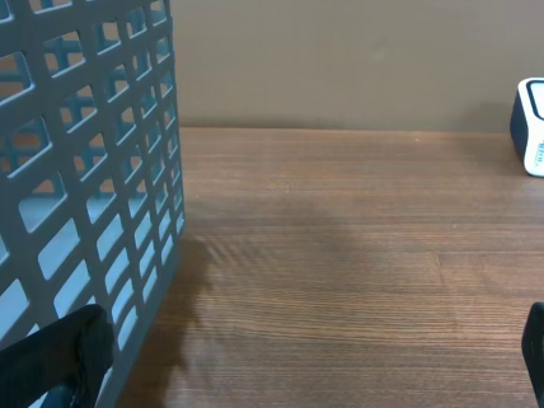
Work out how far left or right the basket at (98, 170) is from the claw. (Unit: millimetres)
102 mm to the left

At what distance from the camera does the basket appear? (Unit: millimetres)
191 mm

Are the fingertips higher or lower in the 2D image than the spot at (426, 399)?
higher

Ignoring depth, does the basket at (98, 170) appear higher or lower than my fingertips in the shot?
higher

